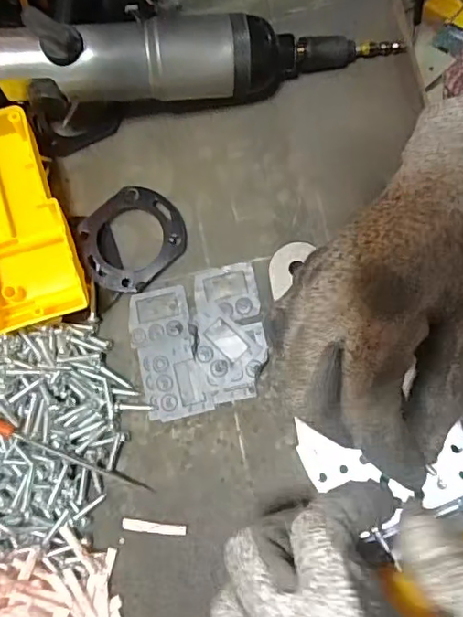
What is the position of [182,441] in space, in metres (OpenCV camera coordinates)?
(-0.025, 0.067, 0.286)

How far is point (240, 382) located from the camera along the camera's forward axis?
284 millimetres

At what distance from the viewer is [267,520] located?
0.216 m

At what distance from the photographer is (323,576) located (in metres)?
0.183

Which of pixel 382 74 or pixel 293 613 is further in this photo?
pixel 382 74

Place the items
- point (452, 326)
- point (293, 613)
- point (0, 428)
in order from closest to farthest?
point (293, 613) < point (452, 326) < point (0, 428)

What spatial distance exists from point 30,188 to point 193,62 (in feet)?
0.367

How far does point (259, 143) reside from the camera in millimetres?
303

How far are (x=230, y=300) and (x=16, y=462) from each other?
0.136 meters

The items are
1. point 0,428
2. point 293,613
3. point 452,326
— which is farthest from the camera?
point 0,428

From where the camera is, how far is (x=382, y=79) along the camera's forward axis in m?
0.300

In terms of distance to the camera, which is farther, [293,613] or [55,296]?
[55,296]

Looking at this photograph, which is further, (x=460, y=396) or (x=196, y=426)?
(x=196, y=426)

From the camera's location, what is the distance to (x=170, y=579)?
0.905ft

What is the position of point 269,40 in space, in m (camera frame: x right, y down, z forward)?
(0.020, -0.143, 0.282)

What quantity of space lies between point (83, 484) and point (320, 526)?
14.1 cm

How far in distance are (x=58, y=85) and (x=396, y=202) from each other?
0.589 feet

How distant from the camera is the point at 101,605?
0.905 feet

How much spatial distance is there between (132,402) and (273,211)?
12.7 cm

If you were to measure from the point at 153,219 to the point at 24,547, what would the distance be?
0.586 feet

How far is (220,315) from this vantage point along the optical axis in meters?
0.291

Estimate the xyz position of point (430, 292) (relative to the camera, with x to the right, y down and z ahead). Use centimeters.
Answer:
(7.2, -0.6, 19.9)

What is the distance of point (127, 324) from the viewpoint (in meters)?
0.300
